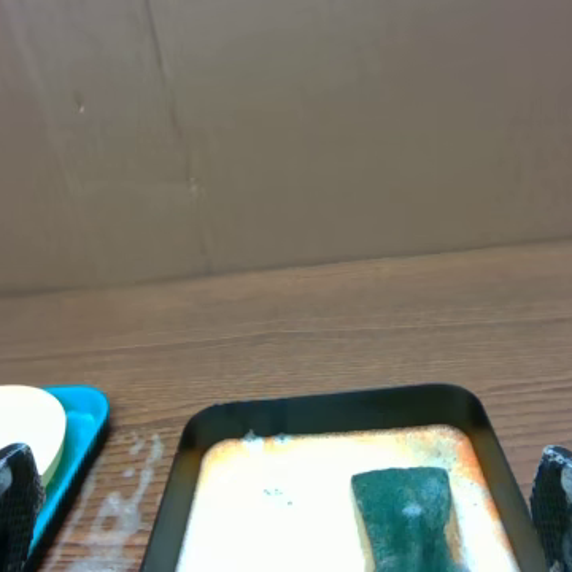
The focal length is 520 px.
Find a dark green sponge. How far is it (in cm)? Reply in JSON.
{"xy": [402, 494], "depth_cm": 26.9}
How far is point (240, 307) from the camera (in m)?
0.571
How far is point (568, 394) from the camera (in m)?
0.368
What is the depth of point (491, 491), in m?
0.290
